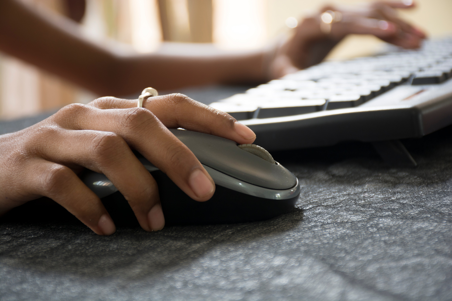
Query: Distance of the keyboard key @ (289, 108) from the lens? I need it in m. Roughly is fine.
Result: 0.27 m.
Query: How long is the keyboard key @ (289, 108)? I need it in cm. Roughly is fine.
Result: 4 cm.
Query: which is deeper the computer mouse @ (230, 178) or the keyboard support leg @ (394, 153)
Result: The keyboard support leg.
